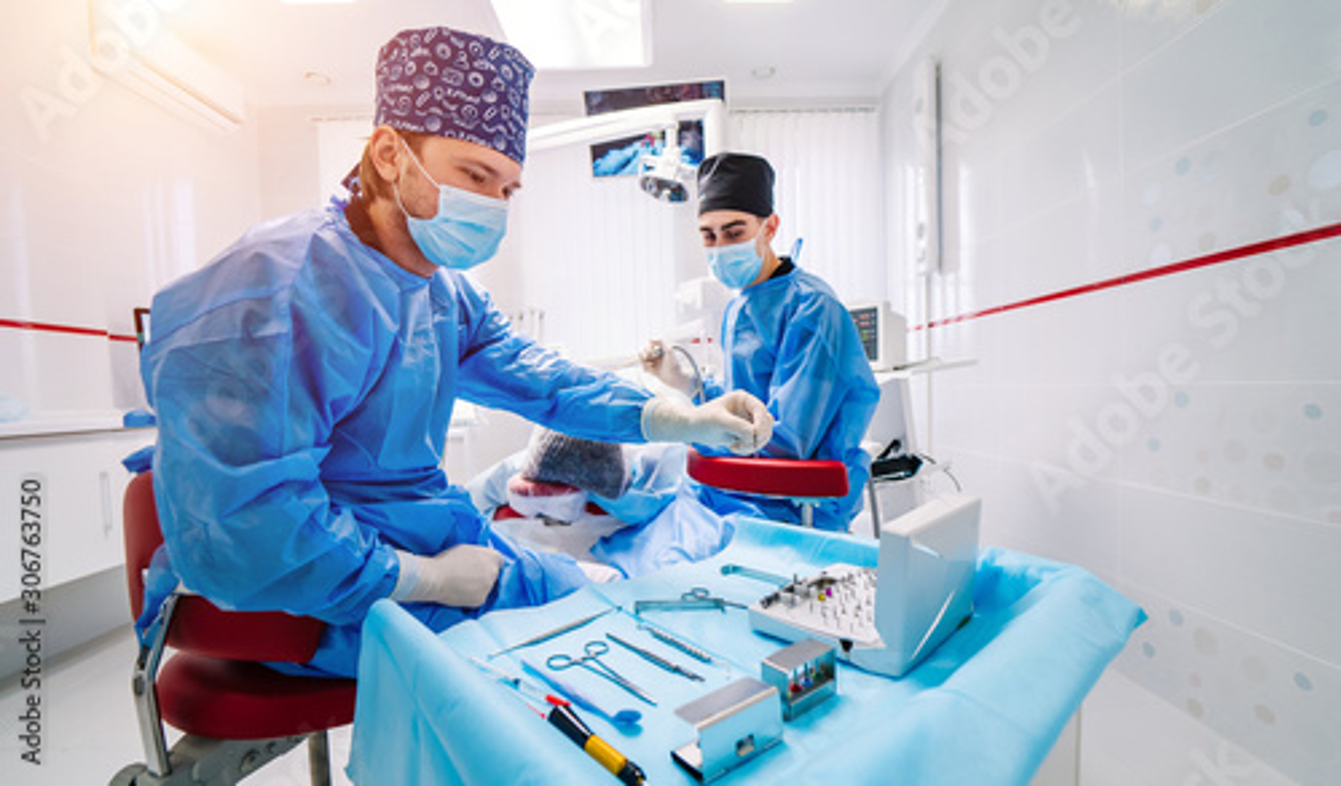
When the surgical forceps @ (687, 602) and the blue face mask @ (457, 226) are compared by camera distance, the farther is the blue face mask.
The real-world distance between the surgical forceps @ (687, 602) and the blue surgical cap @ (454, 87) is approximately 68.8 cm.
